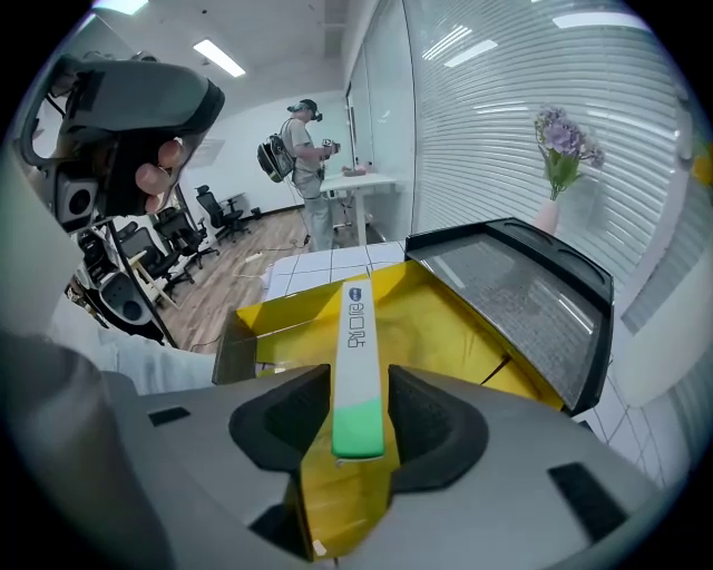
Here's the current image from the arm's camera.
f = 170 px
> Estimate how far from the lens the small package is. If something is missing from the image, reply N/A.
Around 8.0 cm
